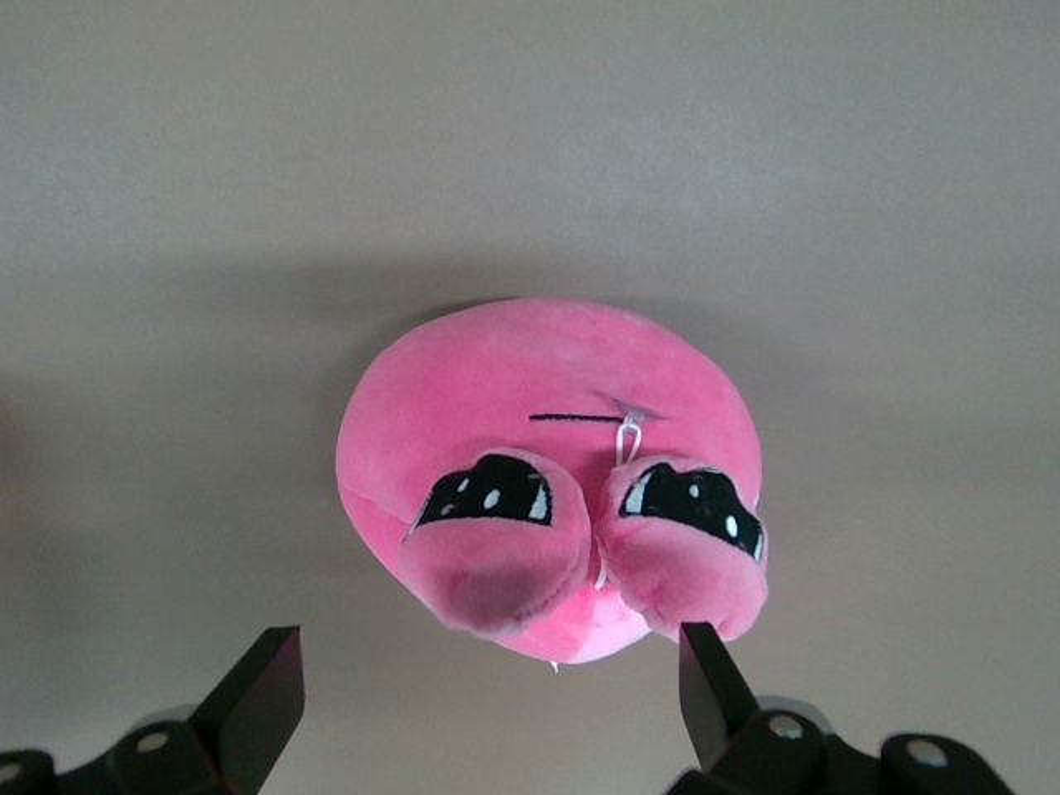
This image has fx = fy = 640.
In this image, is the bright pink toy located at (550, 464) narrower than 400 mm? Yep
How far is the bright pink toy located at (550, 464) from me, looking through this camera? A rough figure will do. About 205 mm.
